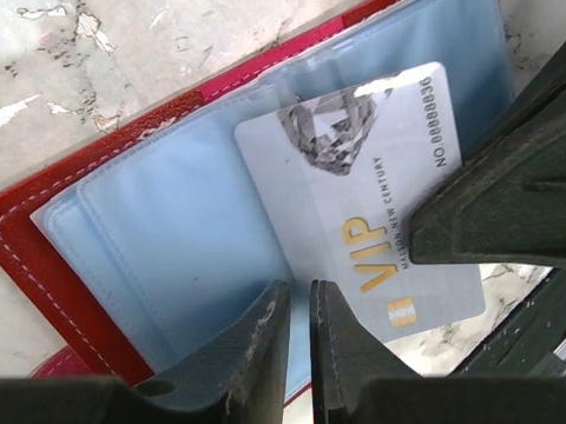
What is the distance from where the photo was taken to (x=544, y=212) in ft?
0.423

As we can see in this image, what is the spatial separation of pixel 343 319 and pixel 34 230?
0.072 meters

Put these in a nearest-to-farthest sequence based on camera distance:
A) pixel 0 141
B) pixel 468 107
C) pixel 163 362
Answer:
pixel 0 141 < pixel 163 362 < pixel 468 107

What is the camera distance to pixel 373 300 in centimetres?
15.5

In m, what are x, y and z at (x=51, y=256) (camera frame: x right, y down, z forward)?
(-0.053, 0.010, 0.121)

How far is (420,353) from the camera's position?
200 millimetres

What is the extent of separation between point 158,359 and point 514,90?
0.495 ft

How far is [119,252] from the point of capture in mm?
124

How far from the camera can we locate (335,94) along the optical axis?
128 millimetres

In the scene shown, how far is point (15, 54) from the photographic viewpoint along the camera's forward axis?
110 millimetres

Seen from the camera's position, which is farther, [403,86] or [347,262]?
[347,262]

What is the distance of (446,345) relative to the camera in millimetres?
206

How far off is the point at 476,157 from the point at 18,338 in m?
0.123

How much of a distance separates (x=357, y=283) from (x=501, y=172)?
2.10 inches

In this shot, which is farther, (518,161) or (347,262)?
(347,262)

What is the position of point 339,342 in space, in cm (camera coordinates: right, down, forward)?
(1.1, 2.4, 9.5)

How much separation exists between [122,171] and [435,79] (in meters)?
0.079

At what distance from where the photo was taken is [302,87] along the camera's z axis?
0.134m

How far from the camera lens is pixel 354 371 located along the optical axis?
3.13 inches

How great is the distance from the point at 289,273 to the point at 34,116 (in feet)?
0.251

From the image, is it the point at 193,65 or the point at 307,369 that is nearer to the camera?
the point at 193,65

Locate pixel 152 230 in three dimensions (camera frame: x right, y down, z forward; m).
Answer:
(-0.031, 0.005, 0.127)

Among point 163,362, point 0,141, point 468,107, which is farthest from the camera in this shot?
point 468,107
